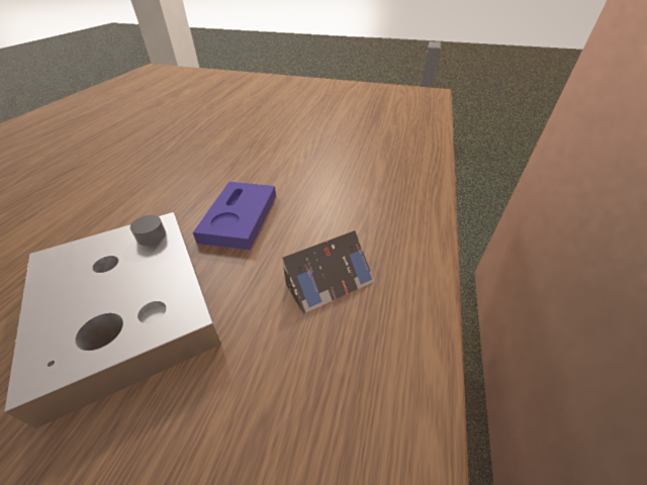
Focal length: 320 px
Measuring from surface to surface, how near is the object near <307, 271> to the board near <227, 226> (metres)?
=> Approximately 0.067m
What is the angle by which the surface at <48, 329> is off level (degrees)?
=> Approximately 0°
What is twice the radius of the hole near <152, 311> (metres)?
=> Approximately 0.022m
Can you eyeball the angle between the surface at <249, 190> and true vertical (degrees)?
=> Approximately 90°
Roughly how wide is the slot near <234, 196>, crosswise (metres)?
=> Approximately 0.012m
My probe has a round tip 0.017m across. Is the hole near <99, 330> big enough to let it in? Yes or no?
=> Yes
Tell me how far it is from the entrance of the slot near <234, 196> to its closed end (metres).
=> Approximately 0.010m
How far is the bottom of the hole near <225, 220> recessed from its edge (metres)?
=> Approximately 0.004m
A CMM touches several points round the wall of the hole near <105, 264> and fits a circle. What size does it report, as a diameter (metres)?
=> Approximately 0.023m
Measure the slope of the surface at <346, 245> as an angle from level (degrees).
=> Approximately 43°
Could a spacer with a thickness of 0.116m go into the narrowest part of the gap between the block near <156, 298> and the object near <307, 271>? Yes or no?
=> No
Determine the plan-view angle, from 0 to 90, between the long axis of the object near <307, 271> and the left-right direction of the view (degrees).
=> Approximately 29°
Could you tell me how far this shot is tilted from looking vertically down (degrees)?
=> Approximately 47°
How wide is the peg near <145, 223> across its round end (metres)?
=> Approximately 0.030m
